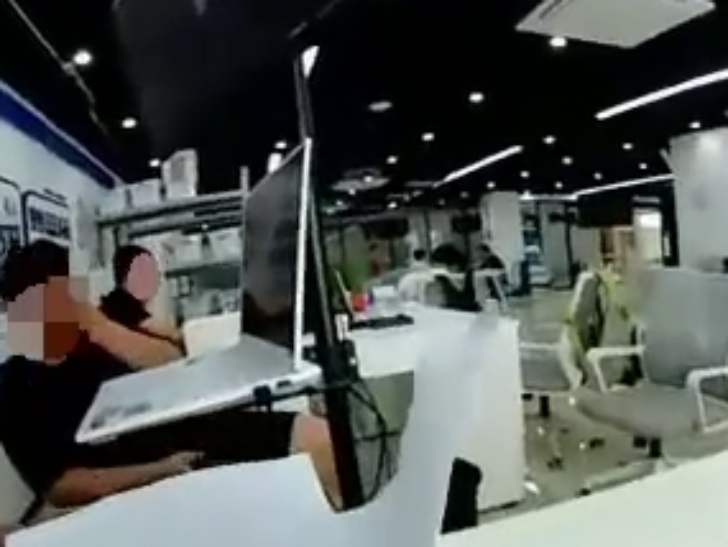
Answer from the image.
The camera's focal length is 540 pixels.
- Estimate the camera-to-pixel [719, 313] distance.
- 1.87 m
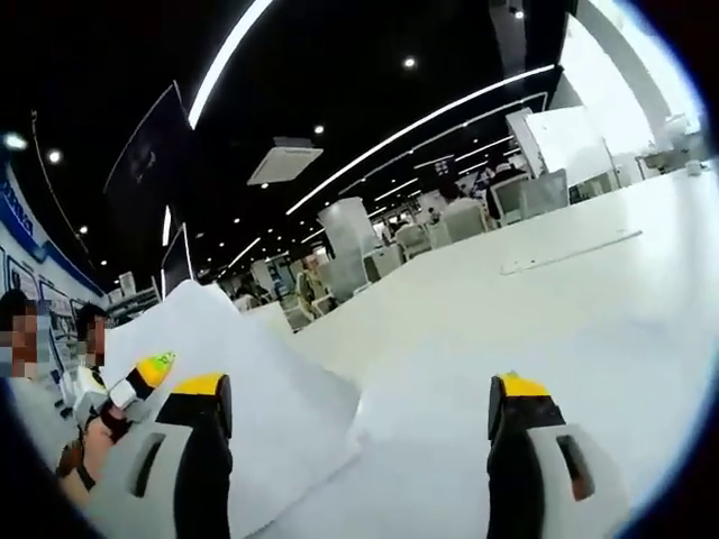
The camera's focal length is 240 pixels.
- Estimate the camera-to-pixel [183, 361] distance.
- 0.18 m
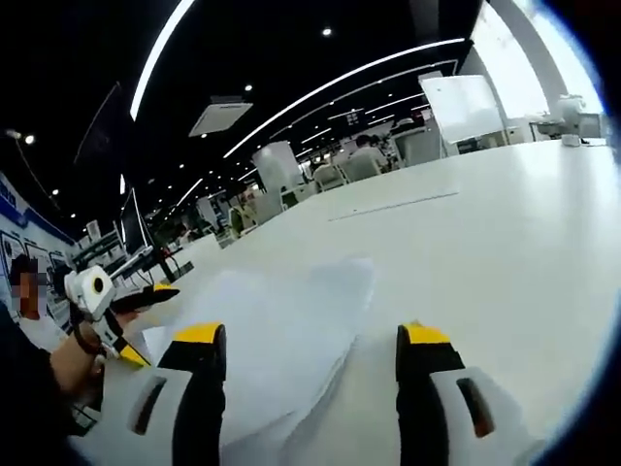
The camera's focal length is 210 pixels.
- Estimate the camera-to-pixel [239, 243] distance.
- 0.72 m
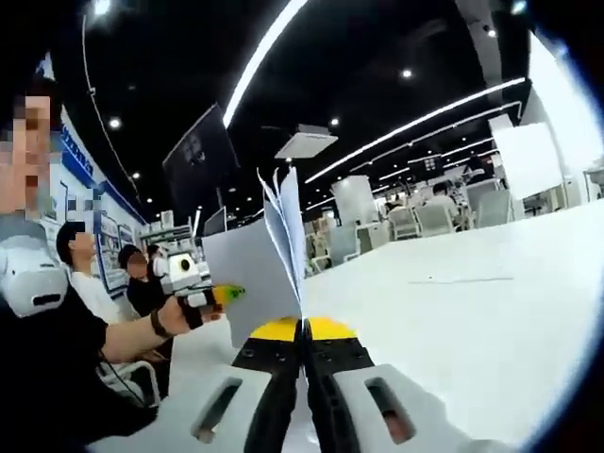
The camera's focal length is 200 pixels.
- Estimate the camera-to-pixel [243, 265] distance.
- 0.29 m
